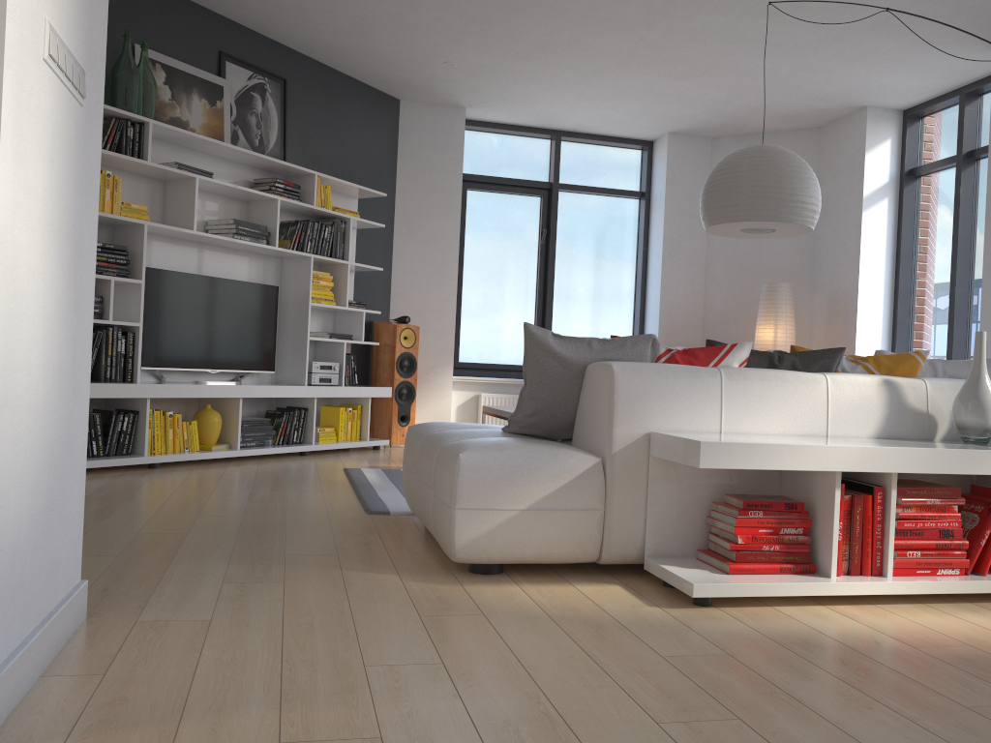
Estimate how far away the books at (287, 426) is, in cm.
613.9
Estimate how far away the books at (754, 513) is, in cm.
281.1
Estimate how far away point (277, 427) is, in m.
5.980
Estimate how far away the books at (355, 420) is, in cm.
676.1
